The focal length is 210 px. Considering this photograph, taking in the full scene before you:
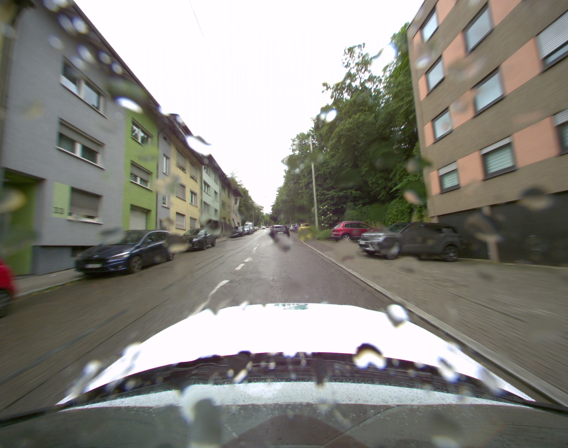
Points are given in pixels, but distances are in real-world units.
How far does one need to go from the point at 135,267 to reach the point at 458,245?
12.8 meters

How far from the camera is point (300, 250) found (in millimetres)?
13019

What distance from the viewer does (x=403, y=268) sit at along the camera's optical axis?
6.71 m

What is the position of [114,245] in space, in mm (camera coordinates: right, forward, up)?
(-6191, 7581, -817)

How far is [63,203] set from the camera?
27.9ft

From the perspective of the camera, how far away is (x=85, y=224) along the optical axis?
946 centimetres

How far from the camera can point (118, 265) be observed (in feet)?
24.3

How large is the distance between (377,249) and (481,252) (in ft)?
15.5

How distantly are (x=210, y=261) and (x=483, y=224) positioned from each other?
1164 centimetres

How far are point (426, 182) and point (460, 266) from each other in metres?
5.77

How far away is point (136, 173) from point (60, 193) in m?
5.50

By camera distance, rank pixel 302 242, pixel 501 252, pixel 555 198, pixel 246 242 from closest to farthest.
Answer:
pixel 555 198 < pixel 501 252 < pixel 302 242 < pixel 246 242

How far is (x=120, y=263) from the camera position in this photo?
24.3 ft

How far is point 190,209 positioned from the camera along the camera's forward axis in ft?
70.4

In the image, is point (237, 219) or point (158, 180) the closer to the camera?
point (158, 180)

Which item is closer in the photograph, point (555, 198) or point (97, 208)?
point (555, 198)

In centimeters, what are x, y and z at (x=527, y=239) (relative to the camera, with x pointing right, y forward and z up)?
(812, 721, -57)

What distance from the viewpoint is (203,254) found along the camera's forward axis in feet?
40.9

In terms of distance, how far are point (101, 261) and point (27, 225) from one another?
3386mm

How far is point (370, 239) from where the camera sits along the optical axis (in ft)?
28.9

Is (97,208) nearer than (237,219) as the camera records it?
Yes

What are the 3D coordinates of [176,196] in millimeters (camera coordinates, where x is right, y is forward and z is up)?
(-9691, 18546, 2256)

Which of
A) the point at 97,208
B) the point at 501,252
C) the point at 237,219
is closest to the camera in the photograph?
the point at 501,252
